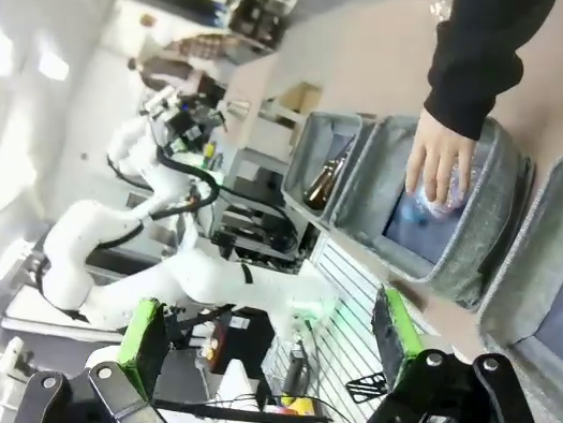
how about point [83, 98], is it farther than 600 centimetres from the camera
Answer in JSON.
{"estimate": false}

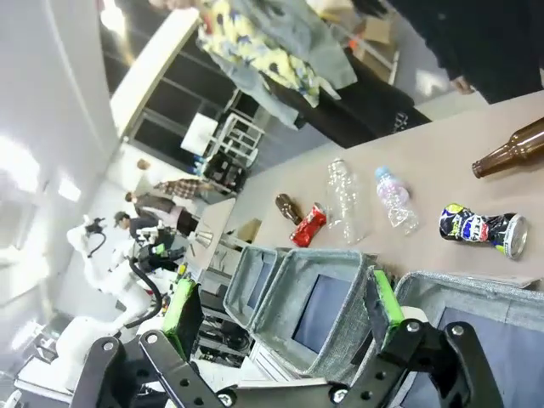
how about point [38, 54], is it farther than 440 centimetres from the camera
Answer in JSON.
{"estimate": false}

